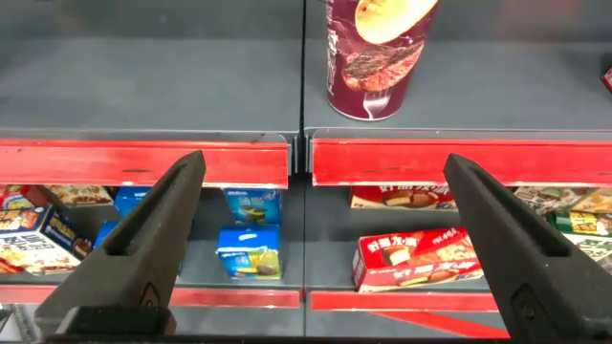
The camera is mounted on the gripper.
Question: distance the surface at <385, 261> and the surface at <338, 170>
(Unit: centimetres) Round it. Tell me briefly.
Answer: ~30 centimetres

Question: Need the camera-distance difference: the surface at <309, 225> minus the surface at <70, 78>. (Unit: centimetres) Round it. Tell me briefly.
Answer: Around 35 centimetres deeper.

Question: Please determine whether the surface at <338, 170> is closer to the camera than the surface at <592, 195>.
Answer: yep

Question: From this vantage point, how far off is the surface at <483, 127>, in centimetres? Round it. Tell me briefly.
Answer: Around 25 centimetres.

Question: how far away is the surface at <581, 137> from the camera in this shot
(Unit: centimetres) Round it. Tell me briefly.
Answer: It's about 25 centimetres away.

